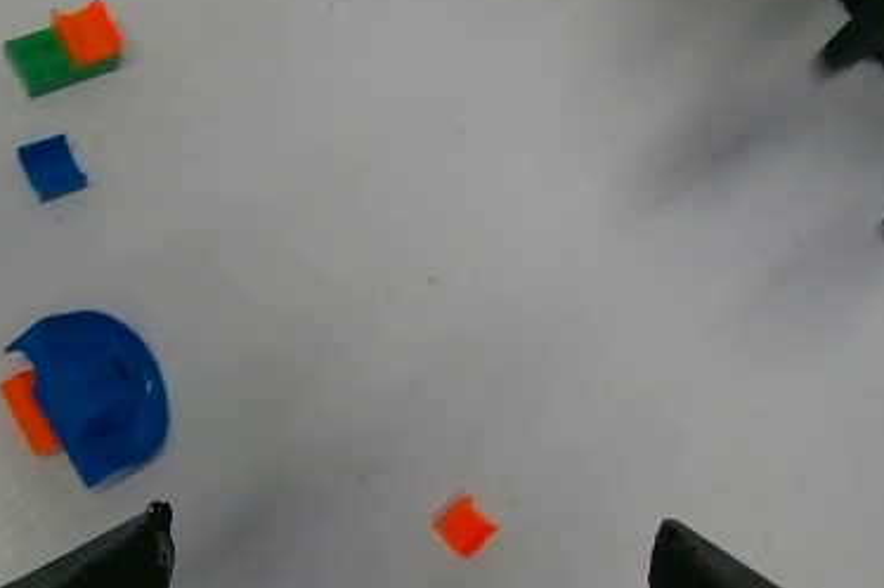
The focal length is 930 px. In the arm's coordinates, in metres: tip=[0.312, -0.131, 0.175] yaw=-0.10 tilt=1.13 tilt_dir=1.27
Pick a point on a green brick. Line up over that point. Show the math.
Green brick: at (39, 57)
Where the gripper would land: (228, 574)
Gap right in the picture ≈ -0.072 m
Gap up in the picture ≈ 0.159 m
Picture right, in the arm's axes = (cos(yaw), sin(yaw)) = (cos(-0.10), sin(-0.10)) = (0.995, -0.100)
Picture up, in the arm's axes = (-sin(yaw), cos(yaw)) = (0.100, 0.995)
Move = gap right × picture right + gap up × picture up = -0.072 × (0.995, -0.100) + 0.159 × (0.100, 0.995) = (-0.056, 0.165) m
New position = tip + move = (0.312, -0.131) + (-0.056, 0.165) = (0.256, 0.034) m
Distance to move = √((-0.056)² + 0.165²) = 0.174 m
Lined up to begin with (within 0.02 m)? 0.174 ≥ 0.02, so no
